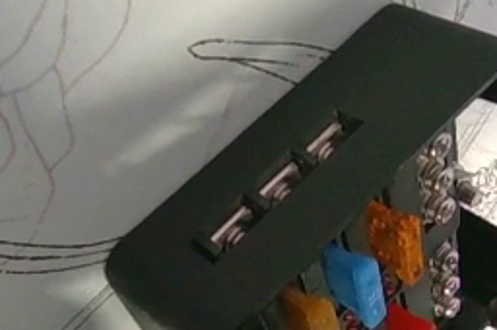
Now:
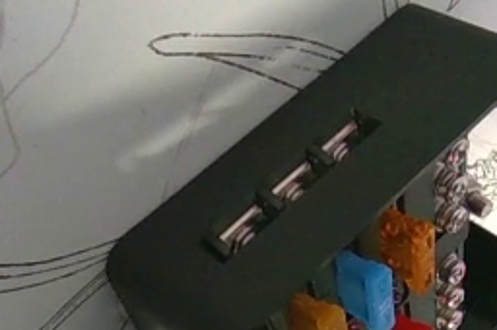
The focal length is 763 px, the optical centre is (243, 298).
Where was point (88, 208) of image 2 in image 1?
[130, 197]
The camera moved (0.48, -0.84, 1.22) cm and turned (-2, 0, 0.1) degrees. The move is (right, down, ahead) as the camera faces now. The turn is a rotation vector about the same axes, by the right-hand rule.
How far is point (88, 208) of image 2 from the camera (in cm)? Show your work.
Same point in image 1: (130, 197)
Lens distortion: small
With the camera's turn undone = (130, 197) rotated by (2, 0, -0.1) degrees = (129, 170)
Shift in x = 129 − 88 = 41 px
Pixels from centre = 129 − 243 = -114 px
Depth = (focal length × move right − pixels from centre × move ahead) / shift = (763 × 0.48 − (-114) × 1.22) / 41 = (366.24 − (-139.08)) / 41 = 505.32 / 41 = 12.3 cm
